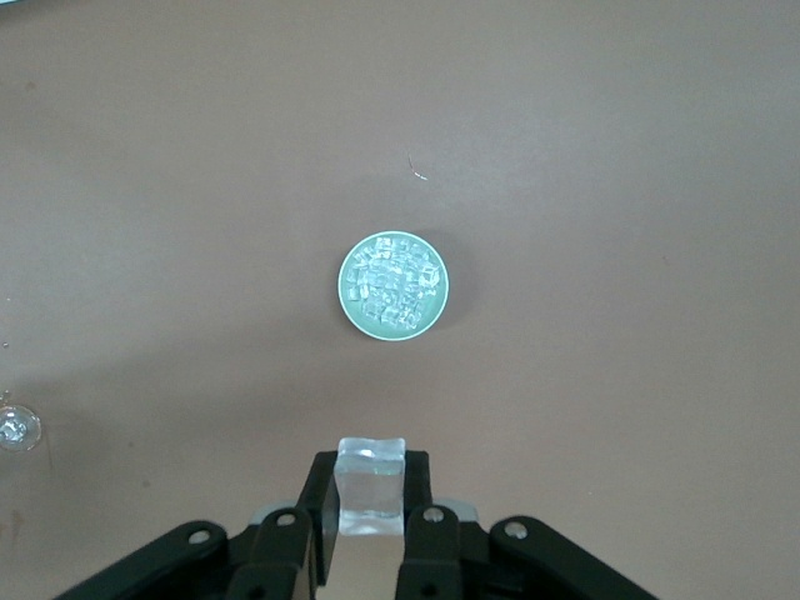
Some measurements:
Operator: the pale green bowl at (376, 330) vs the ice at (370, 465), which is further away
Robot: The pale green bowl.
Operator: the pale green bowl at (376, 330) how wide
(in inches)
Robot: 5.3in.
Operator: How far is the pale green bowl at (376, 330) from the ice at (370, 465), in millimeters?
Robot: 456mm.
